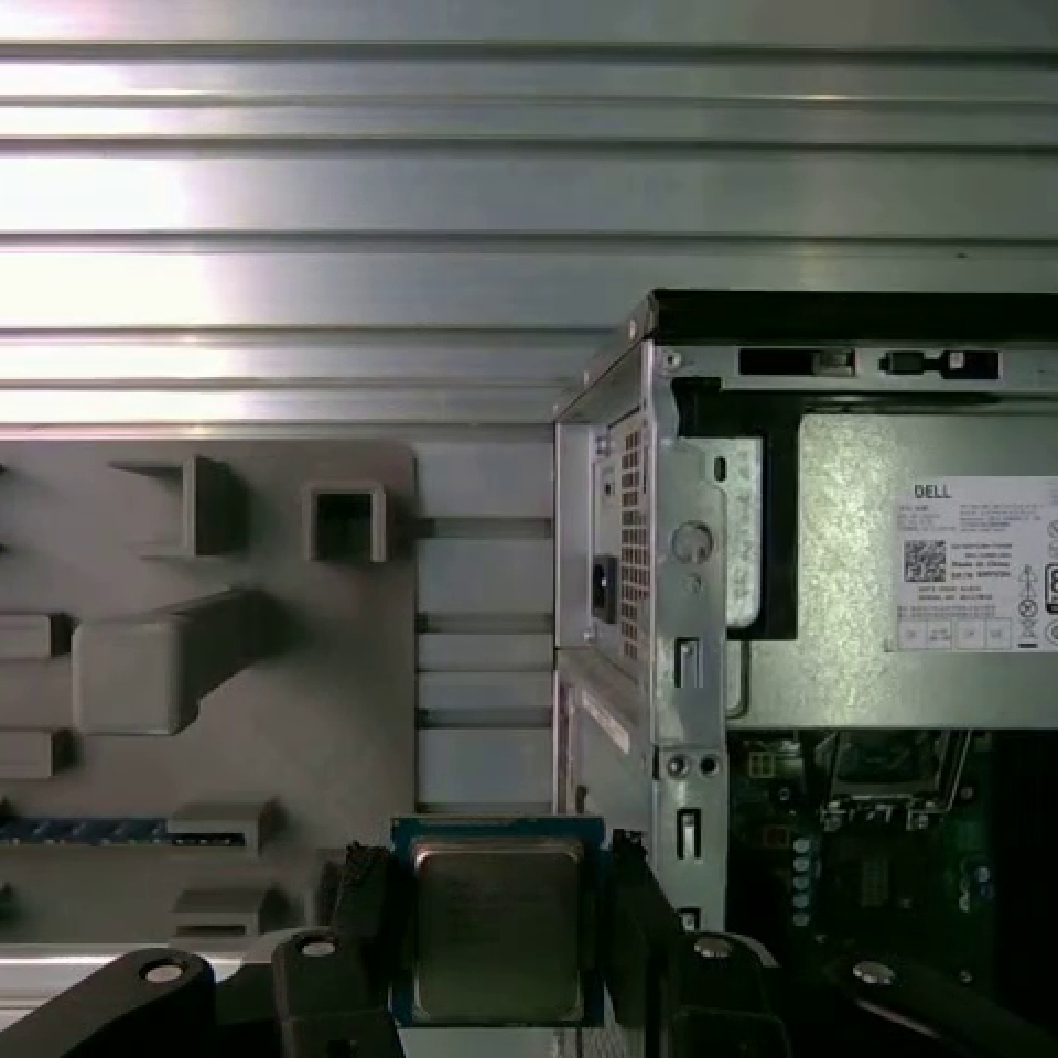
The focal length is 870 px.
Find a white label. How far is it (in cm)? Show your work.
Location: (1012, 563)
Endpoints: (1022, 477), (1022, 649)
Span in pixels = 649 − 477 = 172 px
Real span ≈ 4.2 cm
Distance = focal length × real span ÷ span in pixels = 870 × 4.2 ÷ 172 = 21.2 cm
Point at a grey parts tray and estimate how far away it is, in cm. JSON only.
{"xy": [150, 638], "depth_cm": 21.8}
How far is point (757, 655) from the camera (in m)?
0.207
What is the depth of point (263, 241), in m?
0.363
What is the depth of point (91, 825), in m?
0.350
